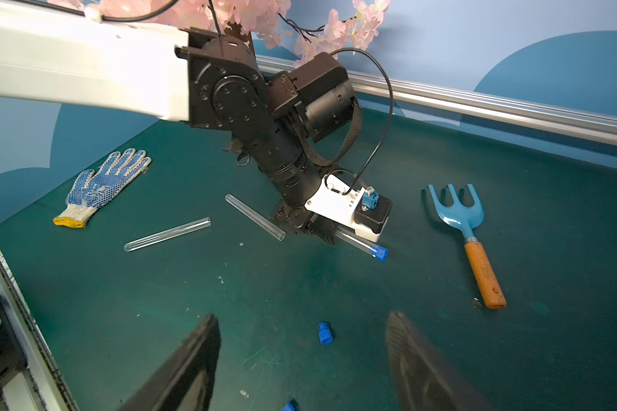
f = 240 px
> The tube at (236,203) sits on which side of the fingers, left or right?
left
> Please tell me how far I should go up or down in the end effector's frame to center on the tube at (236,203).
down by 14.0 centimeters
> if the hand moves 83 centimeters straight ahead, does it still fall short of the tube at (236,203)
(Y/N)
N
